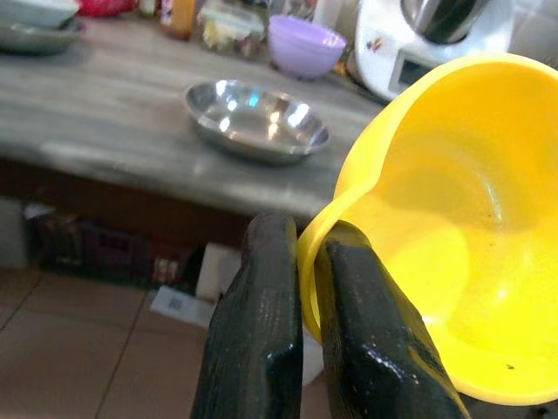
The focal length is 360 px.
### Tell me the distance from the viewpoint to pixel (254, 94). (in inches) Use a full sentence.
Pixel (254, 94) appears at a camera distance of 16.6 in.

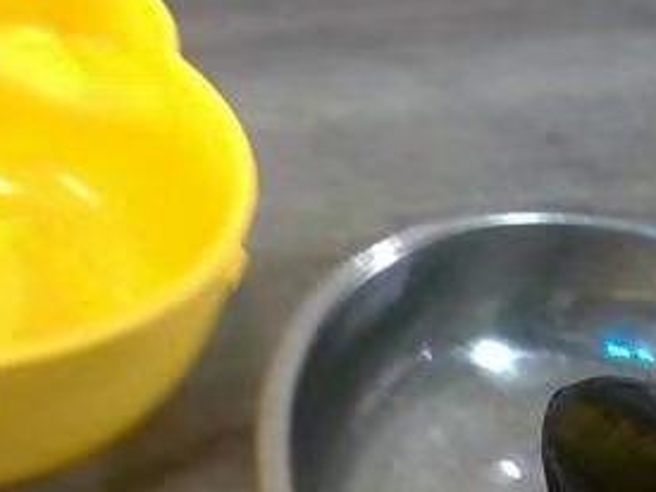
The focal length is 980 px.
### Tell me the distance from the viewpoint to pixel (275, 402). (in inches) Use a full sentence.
Pixel (275, 402) appears at a camera distance of 6.6 in.

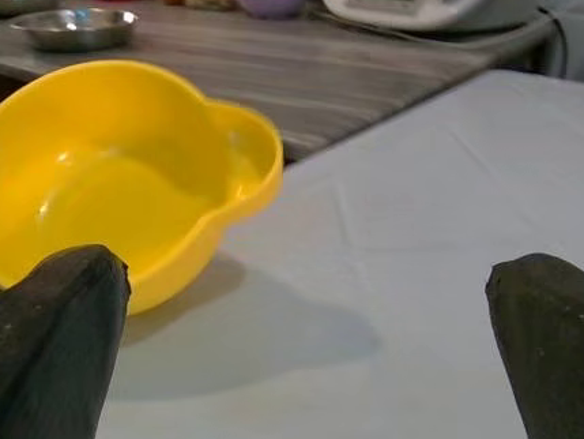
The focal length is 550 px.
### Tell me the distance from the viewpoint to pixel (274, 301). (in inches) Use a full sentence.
Pixel (274, 301) appears at a camera distance of 9.8 in.

